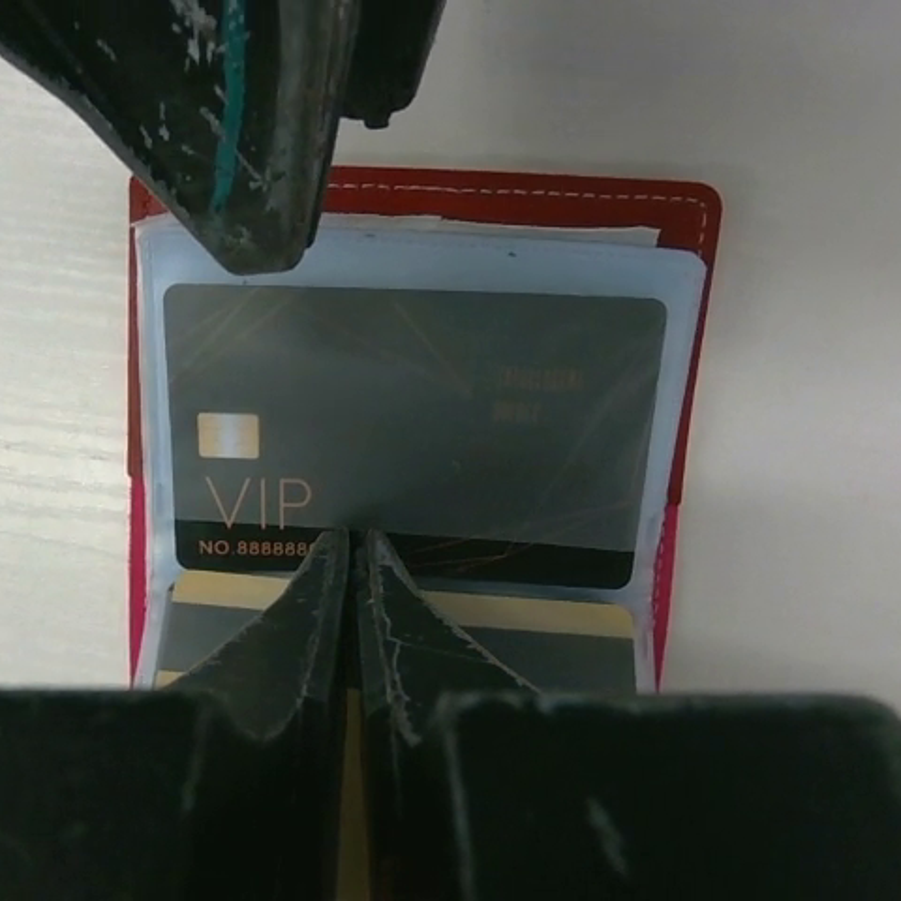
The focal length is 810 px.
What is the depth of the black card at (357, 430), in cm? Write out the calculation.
True span ≈ 8.5 cm
Endpoints: (169, 422), (648, 444)
Apparent span = √((648 - 169)² + (444 - 422)²) = 480 px
Depth = focal length · true span / apparent span = 810 · 8.5 / 480 = 14.3 cm
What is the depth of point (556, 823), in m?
0.030
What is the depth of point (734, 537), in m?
0.154
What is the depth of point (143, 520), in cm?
15.7
